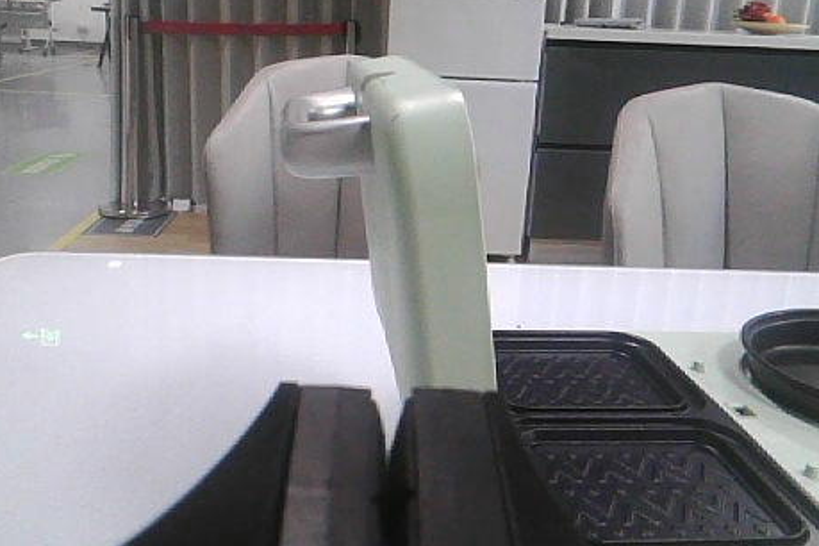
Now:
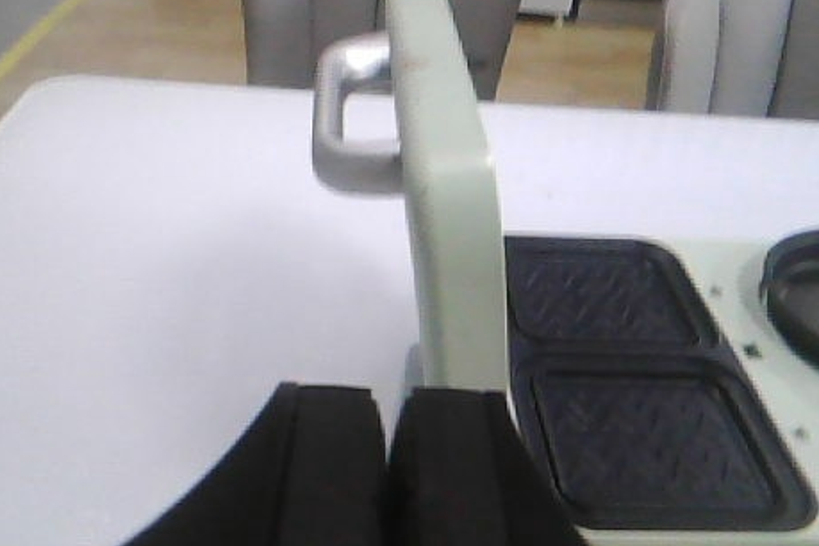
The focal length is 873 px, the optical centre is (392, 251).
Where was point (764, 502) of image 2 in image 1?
[783, 533]
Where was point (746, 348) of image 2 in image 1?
[738, 410]
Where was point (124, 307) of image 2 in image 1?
[77, 428]
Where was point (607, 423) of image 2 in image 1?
[604, 476]
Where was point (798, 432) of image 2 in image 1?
[806, 472]
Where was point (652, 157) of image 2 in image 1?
[615, 298]
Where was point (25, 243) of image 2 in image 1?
out of view
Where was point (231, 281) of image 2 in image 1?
[193, 403]
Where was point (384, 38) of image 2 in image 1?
[346, 101]
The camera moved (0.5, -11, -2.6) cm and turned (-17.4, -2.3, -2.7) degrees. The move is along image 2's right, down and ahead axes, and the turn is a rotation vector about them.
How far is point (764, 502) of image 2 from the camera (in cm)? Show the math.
Match in image 1: (783, 533)
Lens distortion: small
Corrected for the turn = (783, 533) rotated by (17.4, 2.3, 2.7) degrees = (797, 279)
Shift in y = 279 − 502 = -223 px
Pixels from centre = 279 − 251 = 28 px
Depth = (focal length × move down − pixels from centre × move ahead) ÷ shift = (873 × (-11) − 28 × (-2.6)) ÷ (-223) = (-9603 − (-72.8)) ÷ (-223) = -9530.2 ÷ (-223) = 42.7 cm
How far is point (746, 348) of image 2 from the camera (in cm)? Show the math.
Match in image 1: (738, 410)
Lens distortion: small
Corrected for the turn = (738, 410) rotated by (17.4, 2.3, 2.7) degrees = (773, 160)
Shift in y = 160 − 348 = -188 px
Pixels from centre = 160 − 251 = -91 px
Depth = (focal length × move down − pixels from centre × move ahead) ÷ shift = (873 × (-11) − (-91) × (-2.6)) ÷ (-188) = (-9603 − 236.6) ÷ (-188) = -9839.6 ÷ (-188) = 52.3 cm
